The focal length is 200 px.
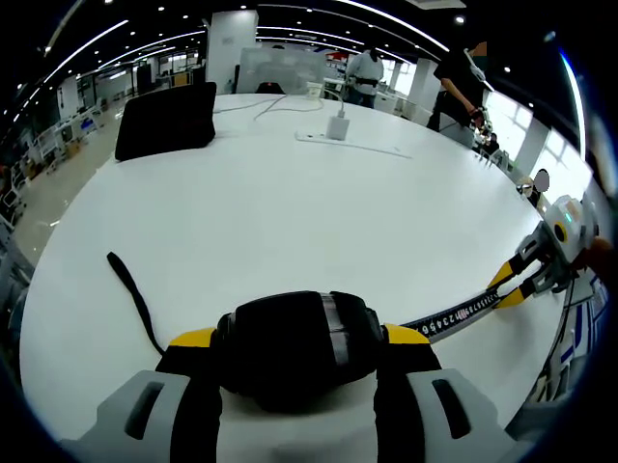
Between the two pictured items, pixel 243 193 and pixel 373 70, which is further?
pixel 373 70

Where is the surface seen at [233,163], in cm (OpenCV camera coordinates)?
(-11.3, -11.8, 30.6)

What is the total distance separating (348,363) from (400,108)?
6.05m

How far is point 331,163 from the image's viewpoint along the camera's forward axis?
1.140 feet

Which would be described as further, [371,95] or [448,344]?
[371,95]

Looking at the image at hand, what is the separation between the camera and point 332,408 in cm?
11.3

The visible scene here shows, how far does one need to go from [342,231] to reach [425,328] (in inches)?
5.56

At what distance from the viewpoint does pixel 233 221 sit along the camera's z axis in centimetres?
22.3

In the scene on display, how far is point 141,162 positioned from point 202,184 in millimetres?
196

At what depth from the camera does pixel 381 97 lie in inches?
106.50

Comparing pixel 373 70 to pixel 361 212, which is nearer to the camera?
pixel 361 212

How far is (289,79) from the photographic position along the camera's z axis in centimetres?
82.5

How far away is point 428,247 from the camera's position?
0.787 ft

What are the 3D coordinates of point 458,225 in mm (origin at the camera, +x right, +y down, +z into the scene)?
(284, -19, 293)

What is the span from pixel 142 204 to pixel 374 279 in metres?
0.31

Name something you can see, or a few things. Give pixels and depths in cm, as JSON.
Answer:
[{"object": "tape measure", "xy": [294, 341], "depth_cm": 7.0}]

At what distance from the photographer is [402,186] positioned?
1.111 feet

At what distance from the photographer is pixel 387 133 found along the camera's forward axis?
1.916ft
